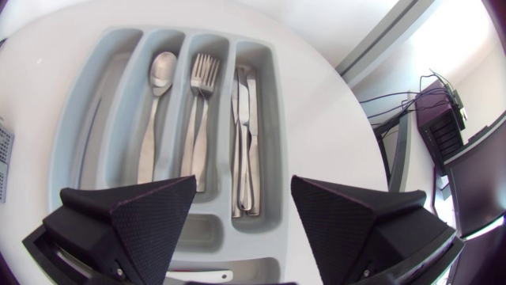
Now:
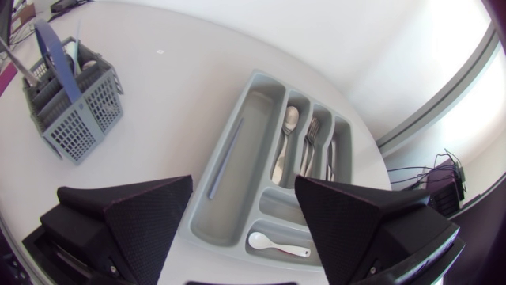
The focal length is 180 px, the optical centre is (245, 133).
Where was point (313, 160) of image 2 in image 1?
[208, 122]
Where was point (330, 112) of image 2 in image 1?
[228, 38]
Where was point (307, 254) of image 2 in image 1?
[226, 278]
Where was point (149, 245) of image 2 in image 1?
on the gripper
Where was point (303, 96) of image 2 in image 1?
[176, 32]
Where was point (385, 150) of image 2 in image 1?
[351, 78]
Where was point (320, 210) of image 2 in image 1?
on the gripper
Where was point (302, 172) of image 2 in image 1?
[187, 150]
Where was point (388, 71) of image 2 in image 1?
out of view
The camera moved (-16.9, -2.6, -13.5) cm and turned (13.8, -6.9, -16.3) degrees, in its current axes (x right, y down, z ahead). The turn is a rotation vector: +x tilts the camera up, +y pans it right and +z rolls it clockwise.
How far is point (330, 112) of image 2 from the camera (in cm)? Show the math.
In image 1: (228, 38)
Lens distortion: too large to triangulate
Depth ≈ 39.9 cm
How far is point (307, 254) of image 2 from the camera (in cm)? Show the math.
In image 1: (226, 278)
Lens distortion: too large to triangulate
Depth ≈ 25.9 cm
